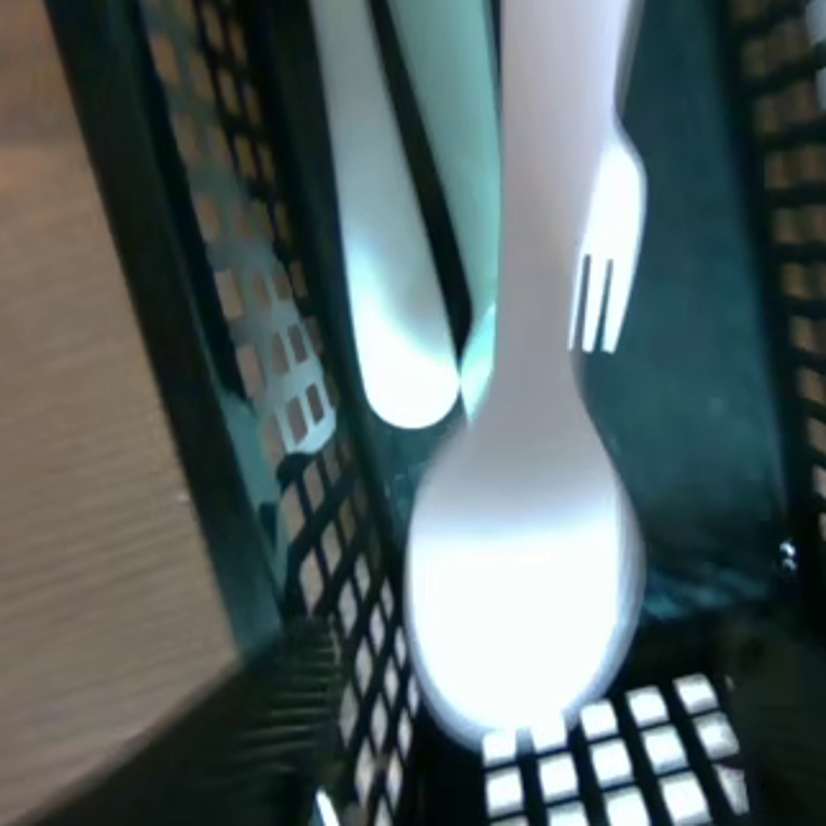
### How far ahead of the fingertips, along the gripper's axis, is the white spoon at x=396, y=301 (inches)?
4.1 inches

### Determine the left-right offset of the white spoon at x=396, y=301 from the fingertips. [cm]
2.8 centimetres to the left

